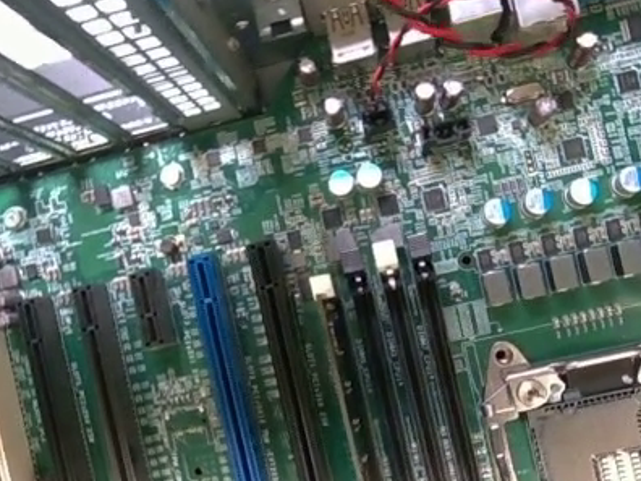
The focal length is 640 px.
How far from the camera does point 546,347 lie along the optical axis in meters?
0.200

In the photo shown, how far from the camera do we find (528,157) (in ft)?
0.676

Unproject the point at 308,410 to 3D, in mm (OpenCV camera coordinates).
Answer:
(-4, 54, 199)

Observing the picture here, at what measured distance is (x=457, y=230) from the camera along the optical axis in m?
0.207

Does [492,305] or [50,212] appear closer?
[492,305]

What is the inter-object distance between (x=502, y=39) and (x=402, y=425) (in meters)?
0.125

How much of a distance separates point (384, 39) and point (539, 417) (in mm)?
129

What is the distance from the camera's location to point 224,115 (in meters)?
0.214

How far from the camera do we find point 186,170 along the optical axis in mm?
220

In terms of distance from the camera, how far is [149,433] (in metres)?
0.213

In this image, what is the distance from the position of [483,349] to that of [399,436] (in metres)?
0.039

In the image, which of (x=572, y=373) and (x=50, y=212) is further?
(x=50, y=212)

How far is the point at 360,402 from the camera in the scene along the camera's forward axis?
203mm

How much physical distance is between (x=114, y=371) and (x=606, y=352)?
0.523ft

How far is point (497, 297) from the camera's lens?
198 millimetres

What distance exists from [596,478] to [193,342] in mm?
138

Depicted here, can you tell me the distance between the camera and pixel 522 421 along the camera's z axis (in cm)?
19.8

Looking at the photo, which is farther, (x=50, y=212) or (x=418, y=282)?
(x=50, y=212)

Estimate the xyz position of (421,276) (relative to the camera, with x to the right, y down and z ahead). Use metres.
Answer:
(0.031, 0.011, 0.195)

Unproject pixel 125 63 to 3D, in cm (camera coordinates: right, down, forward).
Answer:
(-4.8, -4.3, 16.1)

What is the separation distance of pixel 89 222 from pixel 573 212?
0.530ft
